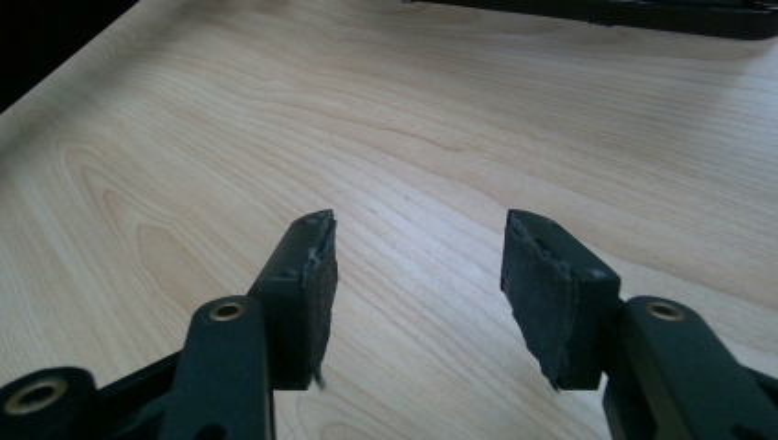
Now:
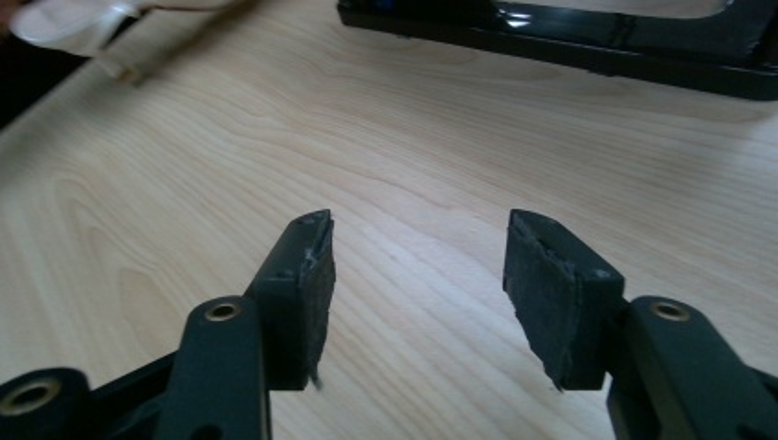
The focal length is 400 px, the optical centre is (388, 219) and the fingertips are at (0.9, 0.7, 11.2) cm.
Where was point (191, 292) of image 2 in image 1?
[211, 242]
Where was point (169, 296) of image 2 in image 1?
[189, 246]
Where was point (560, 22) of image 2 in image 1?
out of view
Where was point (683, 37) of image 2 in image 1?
out of view
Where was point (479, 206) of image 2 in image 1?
[488, 148]
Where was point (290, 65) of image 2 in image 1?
[297, 32]
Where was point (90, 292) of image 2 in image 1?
[109, 248]
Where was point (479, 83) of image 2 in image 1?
[483, 39]
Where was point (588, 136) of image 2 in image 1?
[589, 80]
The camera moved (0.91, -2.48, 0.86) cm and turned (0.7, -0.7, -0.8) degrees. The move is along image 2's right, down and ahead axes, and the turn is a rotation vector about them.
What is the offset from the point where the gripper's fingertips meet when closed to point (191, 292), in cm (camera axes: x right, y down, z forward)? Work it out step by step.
Same point in image 1: (211, 242)
Lens distortion: small
Without the rotation = (211, 242) rotated by (-0.7, 0.7, 0.8) degrees = (216, 244)
Shift in y = 244 - 292 = -48 px
Pixels from centre = 244 - 219 = 25 px
Depth = (focal length × move down - pixels from centre × move ahead) / shift = (400 × (-2.48) - 25 × 0.86) / (-48) = (-992 - 21.5) / (-48) = -1013.5 / (-48) = 21.1 cm
Right of the camera = (x - centre x) × depth / focal length = (191 - 388) × 21.1 / 400 = -10.4 cm
Down from the camera = (y - centre y) × depth / focal length = (292 - 219) × 21.1 / 400 = 3.9 cm
From the fingertips = (right, down, depth) - fingertips = (-10.4, 3.9, 21.1) - (0.9, 0.7, 11.2) = (-11.3, 3.2, 9.9) cm
Would closing now pinch that exact spot? no
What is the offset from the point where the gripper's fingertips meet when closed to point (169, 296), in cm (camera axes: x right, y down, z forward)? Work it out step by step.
Same point in image 1: (189, 246)
Lens distortion: small
Without the rotation = (189, 246) rotated by (-0.7, 0.7, 0.8) degrees = (195, 248)
Shift in y = 248 - 296 = -48 px
Pixels from centre = 248 - 219 = 29 px
Depth = (focal length × move down - pixels from centre × move ahead) / shift = (400 × (-2.48) - 29 × 0.86) / (-48) = (-992 - 24.94) / (-48) = -1016.94 / (-48) = 21.2 cm
Right of the camera = (x - centre x) × depth / focal length = (169 - 388) × 21.2 / 400 = -11.6 cm
Down from the camera = (y - centre y) × depth / focal length = (296 - 219) × 21.2 / 400 = 4.1 cm
From the fingertips = (right, down, depth) - fingertips = (-11.6, 4.1, 21.2) - (0.9, 0.7, 11.2) = (-12.5, 3.4, 10.0) cm
Would closing now pinch that exact spot? no
